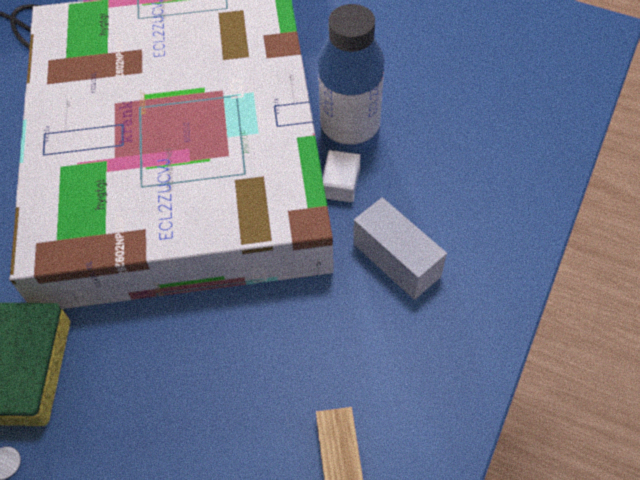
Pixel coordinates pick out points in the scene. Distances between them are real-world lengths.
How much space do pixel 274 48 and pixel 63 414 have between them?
0.297 meters

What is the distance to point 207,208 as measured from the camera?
49.2cm

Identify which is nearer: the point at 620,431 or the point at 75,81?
the point at 75,81

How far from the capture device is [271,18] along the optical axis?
582 millimetres

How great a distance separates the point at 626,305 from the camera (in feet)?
4.080

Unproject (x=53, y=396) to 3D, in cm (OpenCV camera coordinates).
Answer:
(-16.7, 9.8, 47.3)

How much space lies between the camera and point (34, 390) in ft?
1.485

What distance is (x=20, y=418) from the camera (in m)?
0.453

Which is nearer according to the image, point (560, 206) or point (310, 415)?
point (310, 415)

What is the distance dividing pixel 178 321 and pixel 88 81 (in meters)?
0.192

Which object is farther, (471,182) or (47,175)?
(471,182)

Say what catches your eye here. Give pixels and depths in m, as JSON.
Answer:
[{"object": "bottle", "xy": [351, 81], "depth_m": 0.502}, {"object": "block", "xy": [398, 248], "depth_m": 0.491}]

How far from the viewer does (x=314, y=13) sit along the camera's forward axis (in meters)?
0.651

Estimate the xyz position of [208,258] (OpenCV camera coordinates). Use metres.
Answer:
(-0.071, 0.012, 0.479)

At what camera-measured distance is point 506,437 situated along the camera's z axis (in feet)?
3.723

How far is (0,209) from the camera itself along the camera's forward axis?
0.553 meters

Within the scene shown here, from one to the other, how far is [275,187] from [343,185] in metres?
0.057

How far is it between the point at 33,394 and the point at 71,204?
0.407ft
